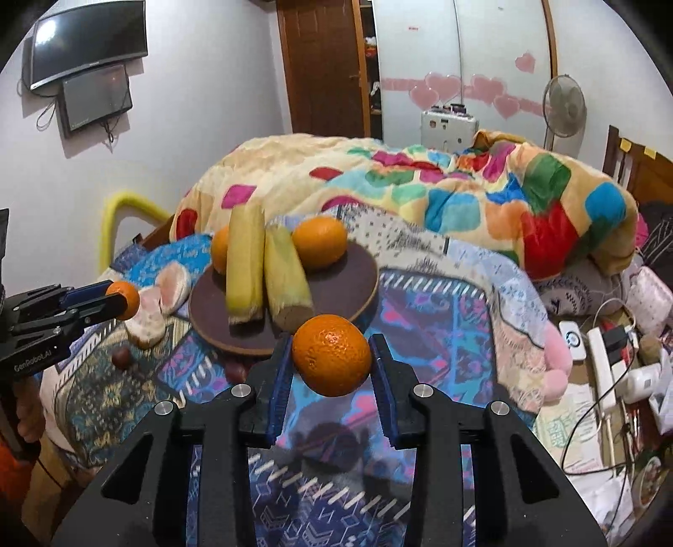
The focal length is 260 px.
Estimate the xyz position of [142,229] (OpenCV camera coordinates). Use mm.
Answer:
(-1039, -277, 1165)

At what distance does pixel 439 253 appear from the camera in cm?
41.6

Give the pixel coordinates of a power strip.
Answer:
[602,358]

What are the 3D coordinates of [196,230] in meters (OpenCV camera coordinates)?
(-0.387, -0.142, 0.681)

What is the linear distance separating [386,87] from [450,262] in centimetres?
191.2

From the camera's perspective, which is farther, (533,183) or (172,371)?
(533,183)

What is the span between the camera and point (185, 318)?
0.251 m

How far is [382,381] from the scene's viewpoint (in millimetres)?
83

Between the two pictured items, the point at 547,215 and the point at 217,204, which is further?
the point at 217,204

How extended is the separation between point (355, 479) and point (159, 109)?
176.6 centimetres

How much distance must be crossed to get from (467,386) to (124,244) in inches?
59.50

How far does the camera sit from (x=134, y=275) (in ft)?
1.110

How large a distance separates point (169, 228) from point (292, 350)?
813mm

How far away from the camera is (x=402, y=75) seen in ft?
4.675

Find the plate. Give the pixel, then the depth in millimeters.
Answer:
[349,290], 247 millimeters

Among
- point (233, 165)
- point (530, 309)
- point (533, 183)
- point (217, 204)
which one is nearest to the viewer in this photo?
point (530, 309)

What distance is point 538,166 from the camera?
0.423 m

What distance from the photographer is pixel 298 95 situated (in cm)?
222.2

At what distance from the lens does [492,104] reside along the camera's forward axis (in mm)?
1290
